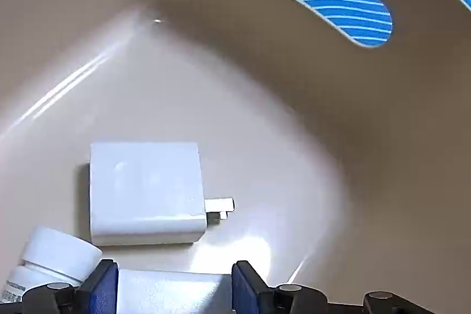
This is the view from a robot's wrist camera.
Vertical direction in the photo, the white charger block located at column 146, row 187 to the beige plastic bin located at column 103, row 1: up.
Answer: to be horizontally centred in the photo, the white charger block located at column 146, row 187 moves right.
